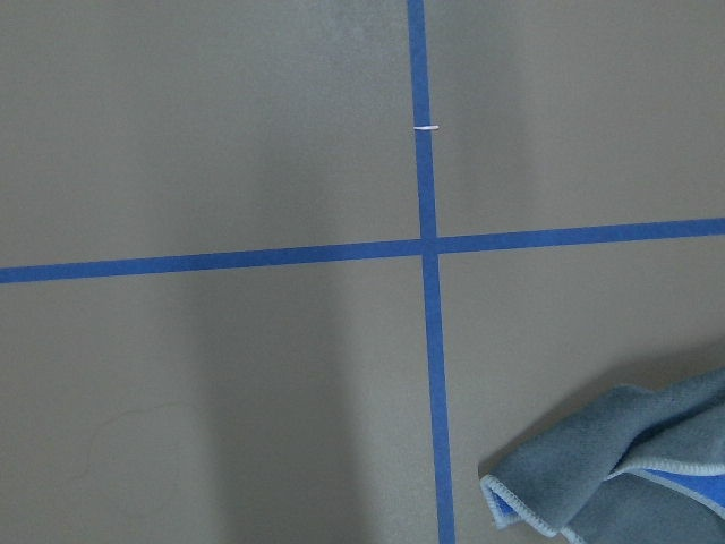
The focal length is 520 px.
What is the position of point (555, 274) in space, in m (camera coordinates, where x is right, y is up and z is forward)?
(0.117, -0.003, 0.319)

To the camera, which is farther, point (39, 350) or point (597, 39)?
point (39, 350)

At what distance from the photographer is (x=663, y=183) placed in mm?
313

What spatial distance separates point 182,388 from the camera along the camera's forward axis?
1.102 ft

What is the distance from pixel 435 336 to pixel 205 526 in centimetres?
19.3

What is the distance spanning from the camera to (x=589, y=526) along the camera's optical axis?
314 millimetres

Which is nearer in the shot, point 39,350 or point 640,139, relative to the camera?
point 640,139

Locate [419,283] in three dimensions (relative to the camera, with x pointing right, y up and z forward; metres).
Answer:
(0.035, -0.008, 0.324)

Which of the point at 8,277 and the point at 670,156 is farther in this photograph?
the point at 8,277

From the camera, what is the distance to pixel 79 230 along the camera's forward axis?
33.7 centimetres

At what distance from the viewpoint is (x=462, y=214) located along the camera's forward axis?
1.053 feet

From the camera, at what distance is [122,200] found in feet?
1.097

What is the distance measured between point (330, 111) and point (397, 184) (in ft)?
0.200

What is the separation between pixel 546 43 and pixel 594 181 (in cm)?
8.8

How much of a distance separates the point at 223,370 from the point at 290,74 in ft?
0.625

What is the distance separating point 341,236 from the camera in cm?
32.6

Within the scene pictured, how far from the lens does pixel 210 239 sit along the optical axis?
33.2cm

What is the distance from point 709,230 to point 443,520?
24.0 centimetres

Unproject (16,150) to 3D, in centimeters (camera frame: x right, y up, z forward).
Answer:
(-22.5, 7.8, 33.8)

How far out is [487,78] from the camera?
1.041 ft
